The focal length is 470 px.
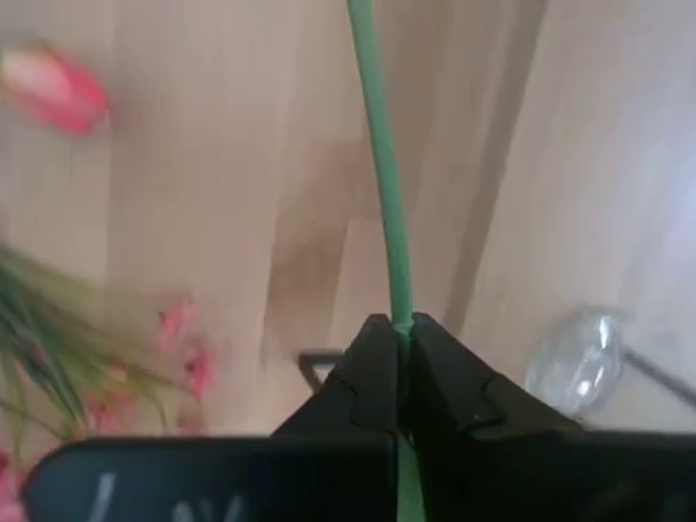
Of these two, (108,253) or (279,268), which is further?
(279,268)

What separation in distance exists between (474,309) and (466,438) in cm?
11.2

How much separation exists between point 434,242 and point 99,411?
0.235 m

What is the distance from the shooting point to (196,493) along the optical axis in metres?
0.034

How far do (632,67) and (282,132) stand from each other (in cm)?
17.2

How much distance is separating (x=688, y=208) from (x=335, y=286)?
0.192 m

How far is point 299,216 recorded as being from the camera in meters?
0.287

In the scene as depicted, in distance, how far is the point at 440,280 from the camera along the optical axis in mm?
345

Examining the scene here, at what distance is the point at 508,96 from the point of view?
32.1 centimetres

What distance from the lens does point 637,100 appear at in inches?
6.67

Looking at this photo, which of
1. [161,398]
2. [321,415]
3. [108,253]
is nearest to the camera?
[321,415]

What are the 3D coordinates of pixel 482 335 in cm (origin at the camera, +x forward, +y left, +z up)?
(17.4, -4.9, -2.7)

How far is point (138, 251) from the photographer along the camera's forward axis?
0.840ft

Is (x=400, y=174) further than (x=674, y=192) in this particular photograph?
Yes

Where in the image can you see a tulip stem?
[380, 160]

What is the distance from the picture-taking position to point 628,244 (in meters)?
0.191

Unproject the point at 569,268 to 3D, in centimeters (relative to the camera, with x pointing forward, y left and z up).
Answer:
(18.1, -8.4, -0.3)

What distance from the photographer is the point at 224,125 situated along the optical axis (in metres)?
0.254
